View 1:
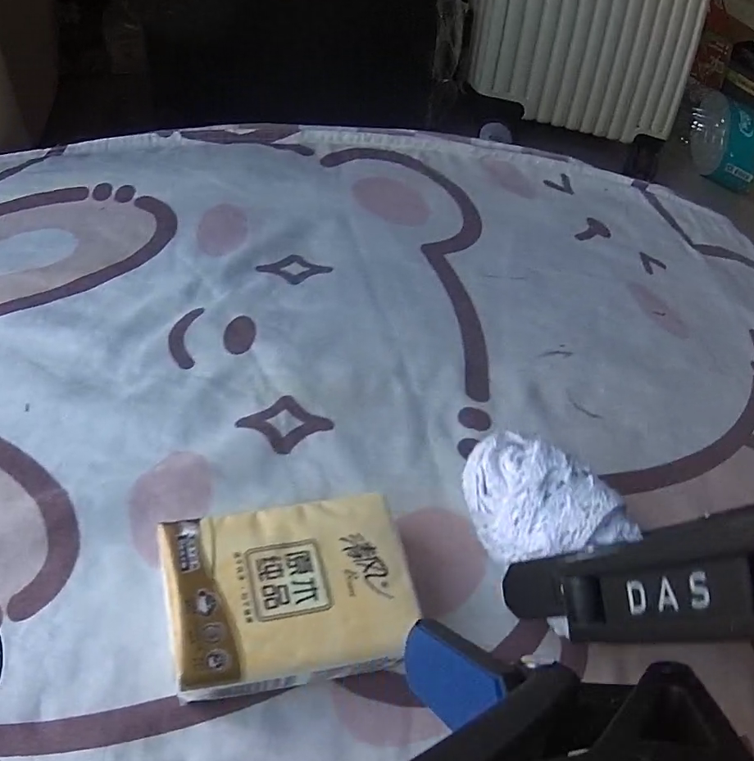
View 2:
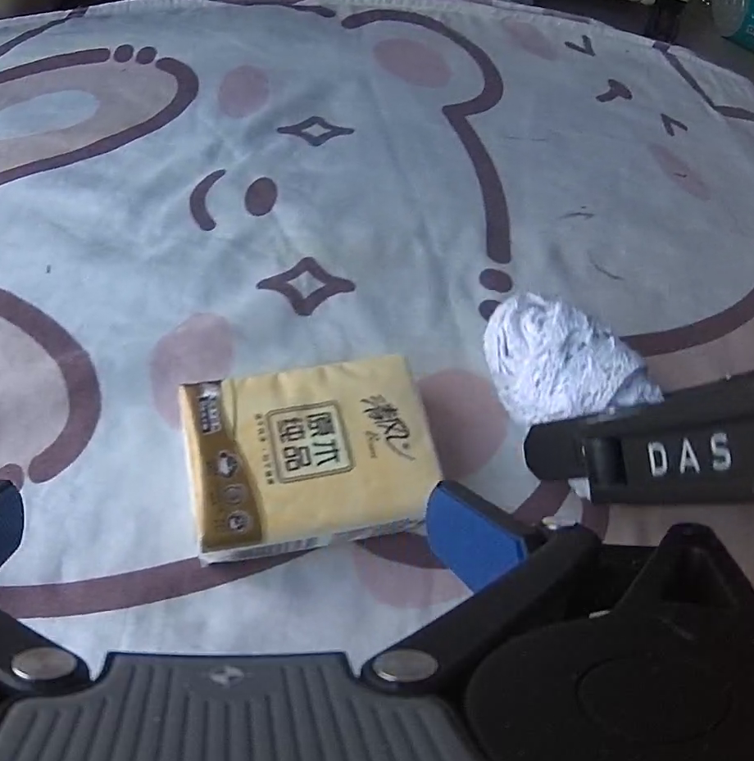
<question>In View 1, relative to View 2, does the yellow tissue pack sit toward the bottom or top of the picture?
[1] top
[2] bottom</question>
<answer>2</answer>
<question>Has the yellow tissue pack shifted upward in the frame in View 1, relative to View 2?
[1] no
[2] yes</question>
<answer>1</answer>
